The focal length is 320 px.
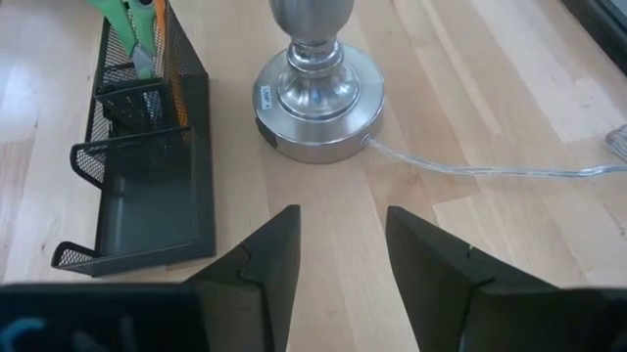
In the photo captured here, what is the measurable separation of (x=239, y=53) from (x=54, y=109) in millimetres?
216

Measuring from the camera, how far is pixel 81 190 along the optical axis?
304 mm

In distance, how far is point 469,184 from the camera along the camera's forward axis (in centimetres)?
28.5

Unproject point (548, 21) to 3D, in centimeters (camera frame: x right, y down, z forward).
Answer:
(27.6, -18.2, 37.0)

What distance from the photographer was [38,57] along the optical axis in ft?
1.284

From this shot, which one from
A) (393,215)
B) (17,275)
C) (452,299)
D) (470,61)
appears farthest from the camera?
(470,61)

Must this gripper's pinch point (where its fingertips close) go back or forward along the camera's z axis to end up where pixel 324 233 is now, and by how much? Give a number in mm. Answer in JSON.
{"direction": "forward", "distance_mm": 163}

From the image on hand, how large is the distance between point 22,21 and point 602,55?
71.5 cm

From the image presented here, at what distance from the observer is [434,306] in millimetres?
74

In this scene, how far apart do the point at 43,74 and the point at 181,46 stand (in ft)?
0.726

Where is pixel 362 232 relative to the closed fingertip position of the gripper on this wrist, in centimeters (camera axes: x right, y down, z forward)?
(3.1, 3.0, 16.2)

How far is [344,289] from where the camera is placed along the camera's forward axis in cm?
25.1

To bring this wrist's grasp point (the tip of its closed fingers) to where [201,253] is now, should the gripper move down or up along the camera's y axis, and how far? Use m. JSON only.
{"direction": "down", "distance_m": 0.045}

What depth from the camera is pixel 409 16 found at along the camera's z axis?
387 millimetres

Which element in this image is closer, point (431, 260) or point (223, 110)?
point (431, 260)

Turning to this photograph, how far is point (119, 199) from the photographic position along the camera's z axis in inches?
11.63

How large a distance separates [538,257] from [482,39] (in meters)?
0.249

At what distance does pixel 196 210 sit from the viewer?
243 millimetres

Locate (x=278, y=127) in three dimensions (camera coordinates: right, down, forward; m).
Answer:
(-0.031, -0.043, 0.283)

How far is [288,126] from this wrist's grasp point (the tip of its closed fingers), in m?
0.187

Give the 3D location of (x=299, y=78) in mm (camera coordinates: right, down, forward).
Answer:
(-12, -83, 271)

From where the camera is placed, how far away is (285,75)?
0.291 metres

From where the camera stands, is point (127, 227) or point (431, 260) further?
point (127, 227)

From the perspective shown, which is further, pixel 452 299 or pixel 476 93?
pixel 476 93

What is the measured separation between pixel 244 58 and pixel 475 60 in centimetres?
26.2

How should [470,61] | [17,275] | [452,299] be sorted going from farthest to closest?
[470,61], [17,275], [452,299]

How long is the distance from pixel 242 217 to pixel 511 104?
0.290 m
